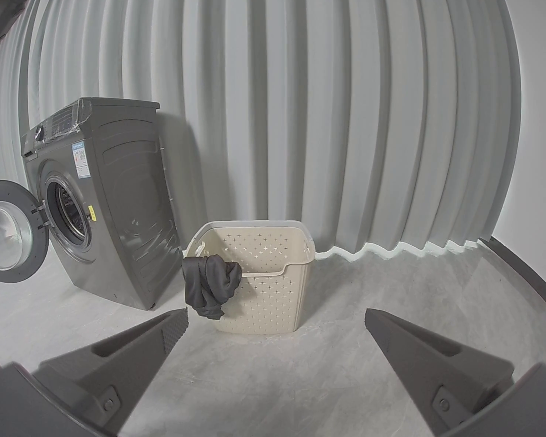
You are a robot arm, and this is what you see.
I wonder if the machine located at (110,197) is further away from the camera than the surface at (411,318).
Answer: No.
I wonder if the surface at (254,58) is further away from the camera than the surface at (211,382).
Answer: Yes.
I wonder if the surface at (320,269) is further away from the camera than the surface at (310,114).
Answer: Yes.
I wonder if the surface at (180,221) is further away from the camera than the surface at (310,305).
Answer: Yes.
